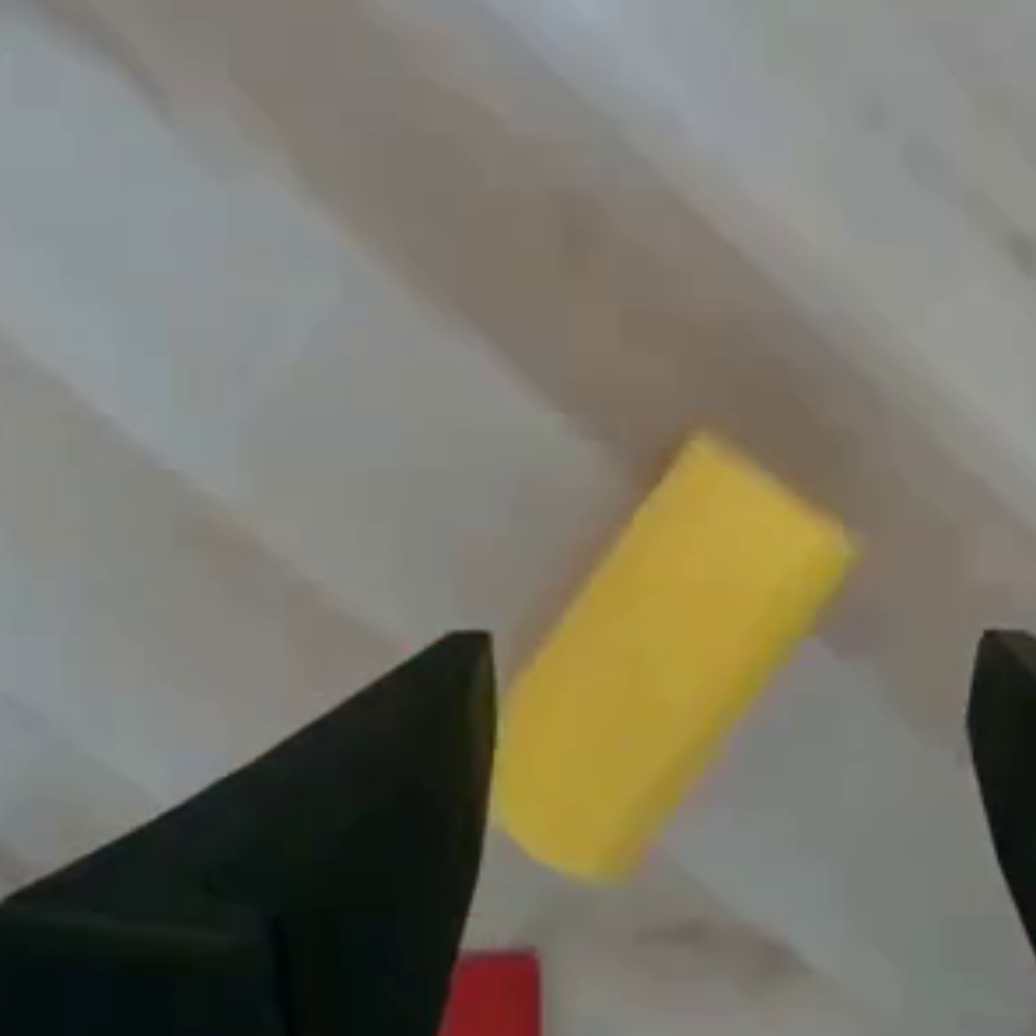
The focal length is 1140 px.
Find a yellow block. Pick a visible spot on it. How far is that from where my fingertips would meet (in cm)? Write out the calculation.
Where the fingertips would meet: at (746, 683), depth ≈ 10.9 cm
Yellow block: at (666, 656), depth ≈ 15.7 cm
Ahead = object depth - fingertip depth = 15.7 - 10.9 = 4.8 cm
Right of the fingertips ≈ -0.6 cm
Down from the fingertips ≈ 0.4 cm
Distance = sqrt(ahead^2 + right^2 + down^2) = sqrt(4.8^2 + (-0.6)^2 + 0.4^2) = 4.9 cm
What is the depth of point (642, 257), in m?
0.170
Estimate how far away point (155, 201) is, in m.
0.159
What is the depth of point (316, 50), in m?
0.158
